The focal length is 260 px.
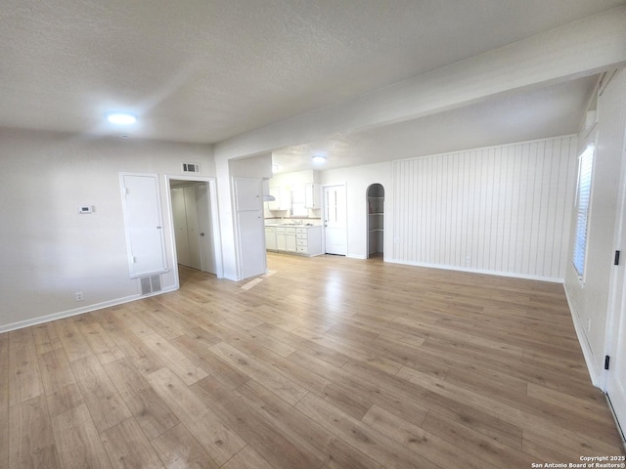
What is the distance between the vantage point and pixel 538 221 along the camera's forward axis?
466cm

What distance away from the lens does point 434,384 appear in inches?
83.1

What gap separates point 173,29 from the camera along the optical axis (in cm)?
170

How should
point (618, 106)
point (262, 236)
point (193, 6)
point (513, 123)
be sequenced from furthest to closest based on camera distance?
point (262, 236)
point (513, 123)
point (618, 106)
point (193, 6)

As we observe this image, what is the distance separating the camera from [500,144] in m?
4.82

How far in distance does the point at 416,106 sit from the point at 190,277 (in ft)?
17.3

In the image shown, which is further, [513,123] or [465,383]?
[513,123]

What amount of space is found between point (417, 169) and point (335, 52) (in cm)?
452

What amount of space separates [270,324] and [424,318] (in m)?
1.97

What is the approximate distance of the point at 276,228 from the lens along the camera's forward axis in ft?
27.4

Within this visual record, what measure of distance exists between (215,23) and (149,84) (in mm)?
1161

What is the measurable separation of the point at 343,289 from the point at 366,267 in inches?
69.4

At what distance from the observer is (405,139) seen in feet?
14.1

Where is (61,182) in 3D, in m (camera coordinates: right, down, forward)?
(-3.56, -0.74, 3.67)

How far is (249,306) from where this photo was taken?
3.92 meters

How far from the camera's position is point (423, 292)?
427 centimetres

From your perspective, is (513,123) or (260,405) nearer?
(260,405)

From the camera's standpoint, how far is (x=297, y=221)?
8.68 metres

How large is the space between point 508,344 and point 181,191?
6676 mm

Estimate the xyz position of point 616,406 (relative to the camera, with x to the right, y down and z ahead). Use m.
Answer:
(1.99, 1.13, 1.70)

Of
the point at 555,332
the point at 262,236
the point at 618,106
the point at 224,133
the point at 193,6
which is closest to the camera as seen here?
the point at 193,6

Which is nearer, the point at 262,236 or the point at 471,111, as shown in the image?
the point at 471,111

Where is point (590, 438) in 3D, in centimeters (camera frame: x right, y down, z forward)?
(169, 124, 159)
